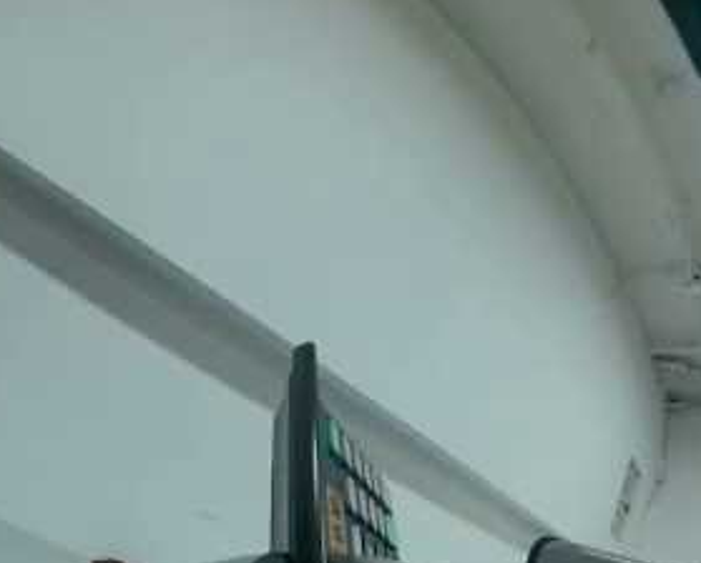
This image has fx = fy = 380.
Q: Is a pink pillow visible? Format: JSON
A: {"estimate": false}
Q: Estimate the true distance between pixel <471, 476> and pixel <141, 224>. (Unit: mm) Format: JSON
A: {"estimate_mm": 1153}
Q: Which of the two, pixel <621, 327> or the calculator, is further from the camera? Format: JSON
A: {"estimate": "pixel <621, 327>"}
